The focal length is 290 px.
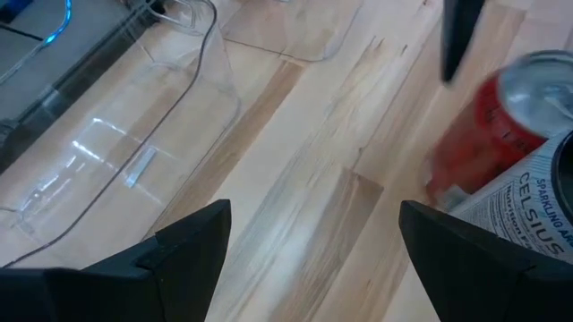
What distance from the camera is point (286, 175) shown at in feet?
0.896

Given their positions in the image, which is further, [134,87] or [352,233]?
[134,87]

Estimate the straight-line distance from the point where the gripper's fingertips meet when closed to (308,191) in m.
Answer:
0.155

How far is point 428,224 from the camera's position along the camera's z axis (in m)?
0.087

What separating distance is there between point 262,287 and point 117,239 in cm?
14.6

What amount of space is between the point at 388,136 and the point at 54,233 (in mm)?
337

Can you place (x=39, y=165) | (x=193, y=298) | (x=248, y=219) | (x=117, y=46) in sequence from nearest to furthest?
1. (x=193, y=298)
2. (x=248, y=219)
3. (x=39, y=165)
4. (x=117, y=46)

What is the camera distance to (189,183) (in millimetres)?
283

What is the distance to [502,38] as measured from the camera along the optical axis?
0.304 metres

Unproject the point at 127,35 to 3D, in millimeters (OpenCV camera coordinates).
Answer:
(-208, -166, 369)

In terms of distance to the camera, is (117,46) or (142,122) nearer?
(142,122)

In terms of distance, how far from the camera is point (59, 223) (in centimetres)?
28.4

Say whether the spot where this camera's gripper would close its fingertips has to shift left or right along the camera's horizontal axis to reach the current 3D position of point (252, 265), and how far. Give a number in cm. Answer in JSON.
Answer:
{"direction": "left", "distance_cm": 4.1}

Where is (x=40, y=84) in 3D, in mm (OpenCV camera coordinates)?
(-290, -93, 335)

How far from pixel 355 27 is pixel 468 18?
0.776 ft

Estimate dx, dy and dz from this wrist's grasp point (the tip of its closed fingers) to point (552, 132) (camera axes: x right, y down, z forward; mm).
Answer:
(111, -33, 22)

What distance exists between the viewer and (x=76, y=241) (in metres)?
0.273

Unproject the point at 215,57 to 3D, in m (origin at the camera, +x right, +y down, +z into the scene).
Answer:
(-0.089, -0.127, 0.347)

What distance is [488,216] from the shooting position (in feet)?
0.428

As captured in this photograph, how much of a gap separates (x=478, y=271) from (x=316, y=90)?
0.262 metres

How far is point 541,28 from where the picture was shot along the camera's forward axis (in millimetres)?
303

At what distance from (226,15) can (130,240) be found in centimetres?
29.2

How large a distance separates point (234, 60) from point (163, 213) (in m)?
0.190

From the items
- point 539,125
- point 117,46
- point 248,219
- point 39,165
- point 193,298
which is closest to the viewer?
point 193,298

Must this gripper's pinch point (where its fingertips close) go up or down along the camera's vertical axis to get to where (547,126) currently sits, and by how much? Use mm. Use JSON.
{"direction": "up", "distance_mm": 36}

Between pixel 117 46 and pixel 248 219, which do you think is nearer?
pixel 248 219

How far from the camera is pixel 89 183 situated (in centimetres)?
29.8
